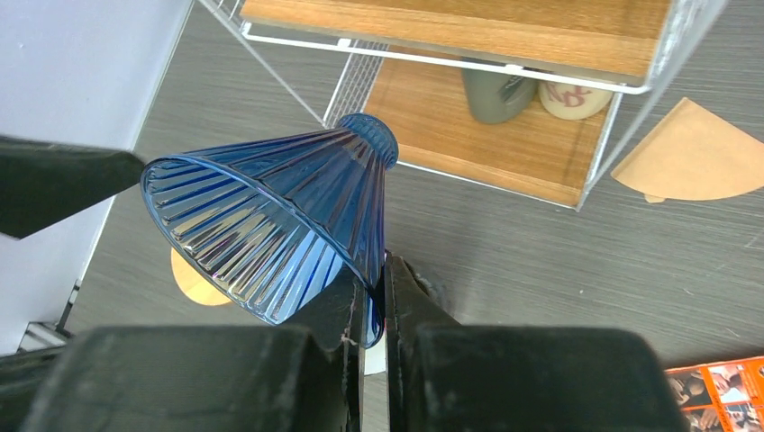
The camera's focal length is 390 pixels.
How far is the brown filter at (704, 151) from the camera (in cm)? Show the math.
Actual span ≈ 9.7 cm
Edges: (676, 199), (723, 120)
Span in the image = sqrt((723 - 676)^2 + (199 - 120)^2) = 92 px
Depth = focal length * actual span / span in the image = 390 * 9.7 / 92 = 41.1 cm
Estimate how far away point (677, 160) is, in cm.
40.6
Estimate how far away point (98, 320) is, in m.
0.61
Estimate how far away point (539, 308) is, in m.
0.42
